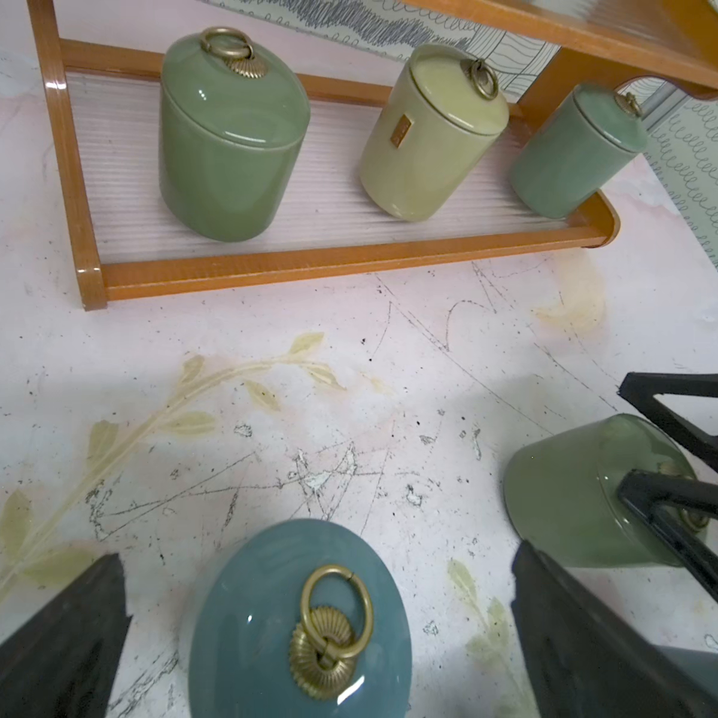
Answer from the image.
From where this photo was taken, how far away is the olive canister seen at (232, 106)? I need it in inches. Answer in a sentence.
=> I'd say 7.4 in.
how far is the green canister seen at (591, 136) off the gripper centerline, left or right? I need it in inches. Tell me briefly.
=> Around 9.0 in to the right.
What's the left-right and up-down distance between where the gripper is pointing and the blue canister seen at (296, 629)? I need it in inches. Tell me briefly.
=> 0.3 in to the left and 1.3 in down.
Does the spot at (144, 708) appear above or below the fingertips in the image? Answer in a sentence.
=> The spot at (144, 708) appears below the fingertips in the image.
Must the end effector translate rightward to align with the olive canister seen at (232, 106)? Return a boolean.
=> false
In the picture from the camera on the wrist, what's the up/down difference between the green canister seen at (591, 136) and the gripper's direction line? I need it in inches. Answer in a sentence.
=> Nudge it 3.3 in up.
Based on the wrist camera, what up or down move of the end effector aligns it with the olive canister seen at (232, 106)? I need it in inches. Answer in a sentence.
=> You need 3.9 in up.
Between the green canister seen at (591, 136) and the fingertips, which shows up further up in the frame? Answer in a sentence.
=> In the frame, the green canister seen at (591, 136) appears further up.
